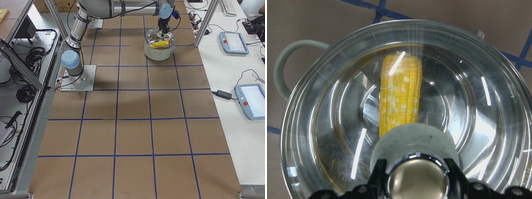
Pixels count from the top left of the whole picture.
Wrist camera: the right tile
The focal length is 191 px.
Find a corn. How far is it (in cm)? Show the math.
Position in the image: (400, 95)
Edge pixels: (380, 94), (420, 96)
Apparent size = √((420 - 380)² + (96 - 94)²) = 40 px
Physical size ≈ 4.9 cm
Depth = focal length × physical size / apparent size = 191 × 4.9 / 40 = 23.4 cm
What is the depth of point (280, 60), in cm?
18.5
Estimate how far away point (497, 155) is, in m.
0.215
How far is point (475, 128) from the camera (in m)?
0.258
